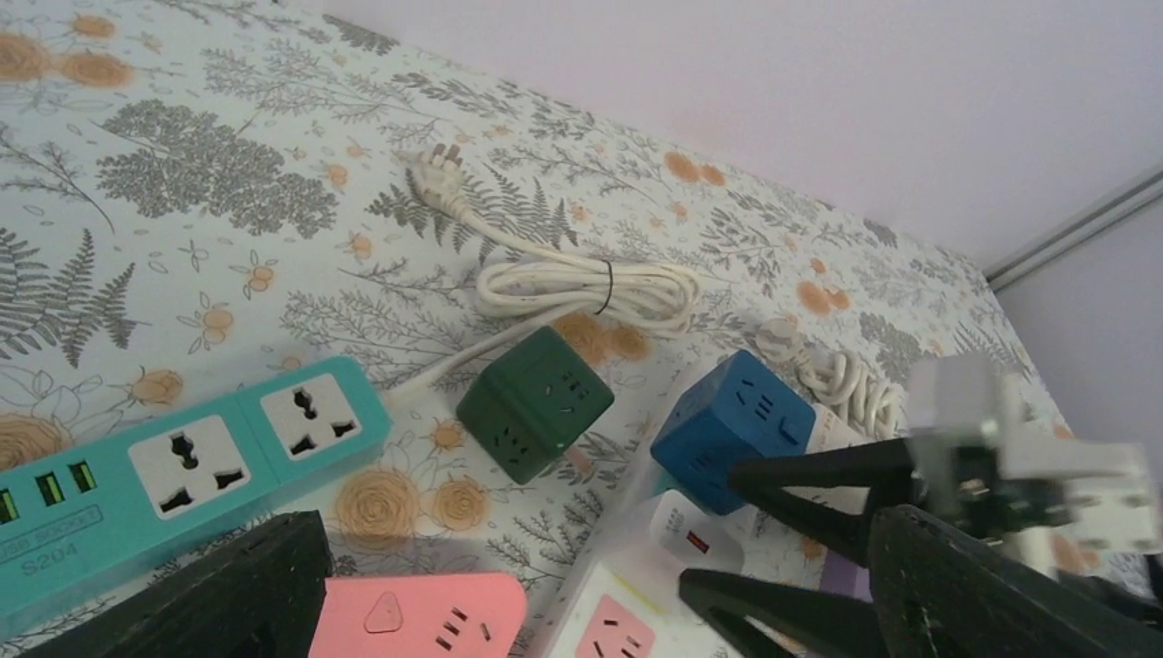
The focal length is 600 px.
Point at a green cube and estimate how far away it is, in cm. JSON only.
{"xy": [535, 400], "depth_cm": 29.7}
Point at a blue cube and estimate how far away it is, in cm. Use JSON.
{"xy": [741, 418], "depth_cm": 30.7}
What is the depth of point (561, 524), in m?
0.331
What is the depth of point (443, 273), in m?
0.385
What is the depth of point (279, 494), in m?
0.254
